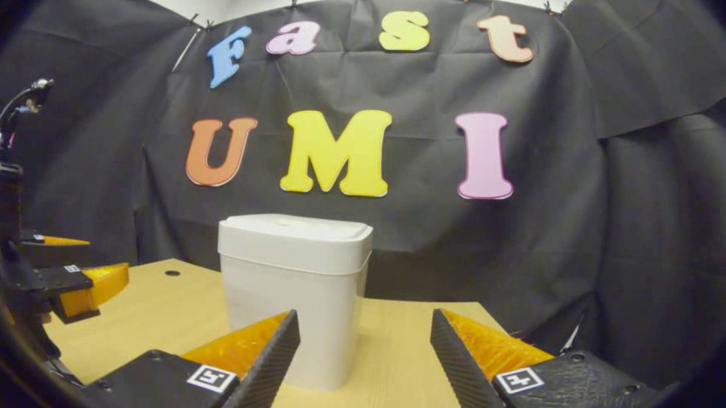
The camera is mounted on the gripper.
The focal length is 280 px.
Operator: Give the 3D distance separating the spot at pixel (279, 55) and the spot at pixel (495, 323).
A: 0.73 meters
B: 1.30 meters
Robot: B: 1.30 meters
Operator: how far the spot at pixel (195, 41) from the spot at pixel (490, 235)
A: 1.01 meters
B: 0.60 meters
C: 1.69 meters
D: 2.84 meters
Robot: C: 1.69 meters
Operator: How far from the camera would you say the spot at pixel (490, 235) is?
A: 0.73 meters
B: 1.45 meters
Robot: A: 0.73 meters
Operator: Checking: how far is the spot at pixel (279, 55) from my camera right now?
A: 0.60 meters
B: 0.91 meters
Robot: B: 0.91 meters
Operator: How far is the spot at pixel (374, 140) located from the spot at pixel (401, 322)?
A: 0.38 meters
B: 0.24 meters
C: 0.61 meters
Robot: C: 0.61 meters
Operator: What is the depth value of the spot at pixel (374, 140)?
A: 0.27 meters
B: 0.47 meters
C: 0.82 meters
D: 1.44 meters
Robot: C: 0.82 meters
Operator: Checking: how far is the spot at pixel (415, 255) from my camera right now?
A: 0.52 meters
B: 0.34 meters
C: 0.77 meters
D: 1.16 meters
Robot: C: 0.77 meters
